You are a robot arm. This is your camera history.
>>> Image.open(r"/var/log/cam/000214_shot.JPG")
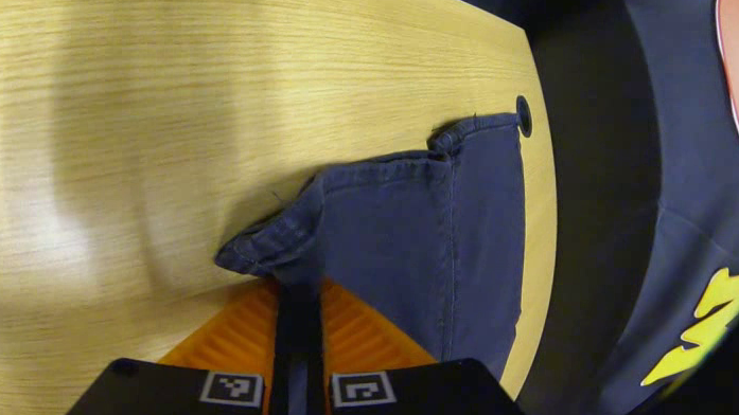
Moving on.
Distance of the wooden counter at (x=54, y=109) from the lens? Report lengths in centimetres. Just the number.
7.2
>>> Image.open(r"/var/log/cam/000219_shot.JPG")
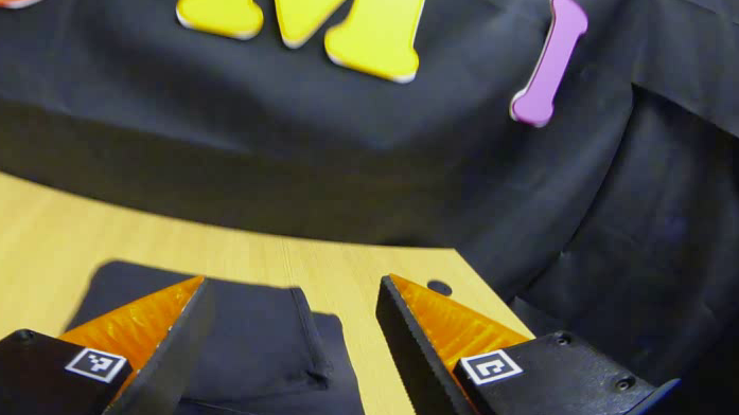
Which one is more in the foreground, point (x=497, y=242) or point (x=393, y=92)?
point (x=393, y=92)
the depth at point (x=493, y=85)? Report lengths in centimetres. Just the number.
48.1
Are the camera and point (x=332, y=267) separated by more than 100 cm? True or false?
False.
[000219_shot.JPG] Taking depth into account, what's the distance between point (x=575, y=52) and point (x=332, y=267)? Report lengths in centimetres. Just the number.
62.8
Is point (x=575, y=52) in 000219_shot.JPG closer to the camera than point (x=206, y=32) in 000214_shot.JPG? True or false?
False.
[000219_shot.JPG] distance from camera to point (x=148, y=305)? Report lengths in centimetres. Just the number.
10.7
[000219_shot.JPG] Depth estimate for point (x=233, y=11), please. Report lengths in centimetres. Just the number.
29.2
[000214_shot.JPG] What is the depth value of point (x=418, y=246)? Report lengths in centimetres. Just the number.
21.4
